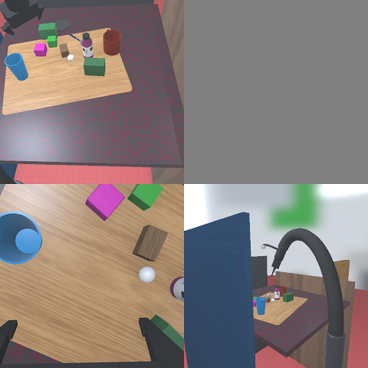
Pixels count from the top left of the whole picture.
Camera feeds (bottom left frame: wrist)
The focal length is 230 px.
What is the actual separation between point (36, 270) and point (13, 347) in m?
0.15

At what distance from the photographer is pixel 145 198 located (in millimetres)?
390

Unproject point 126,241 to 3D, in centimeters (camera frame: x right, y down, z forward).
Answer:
(6.5, -6.5, 43.4)

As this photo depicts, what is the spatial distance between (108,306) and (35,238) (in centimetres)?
18.6

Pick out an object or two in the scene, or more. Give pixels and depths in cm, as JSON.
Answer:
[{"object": "block", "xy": [104, 200], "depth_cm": 38.2}, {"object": "cube", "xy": [145, 195], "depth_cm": 38.9}, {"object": "ball", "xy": [146, 274], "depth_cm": 41.4}, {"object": "cup", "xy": [14, 237], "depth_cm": 40.3}]

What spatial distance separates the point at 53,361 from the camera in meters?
0.45

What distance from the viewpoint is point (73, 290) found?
0.43 meters

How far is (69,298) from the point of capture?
0.43m

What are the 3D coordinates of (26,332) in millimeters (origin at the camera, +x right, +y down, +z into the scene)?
(-125, 107, 434)

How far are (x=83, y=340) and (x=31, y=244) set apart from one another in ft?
0.67

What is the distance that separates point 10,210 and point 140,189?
0.23 metres

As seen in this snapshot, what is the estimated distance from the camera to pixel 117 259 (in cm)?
43.6

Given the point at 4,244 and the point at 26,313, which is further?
the point at 26,313

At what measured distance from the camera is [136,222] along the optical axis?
1.416 ft

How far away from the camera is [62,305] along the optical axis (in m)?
0.43

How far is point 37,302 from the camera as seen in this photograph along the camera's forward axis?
43.0cm
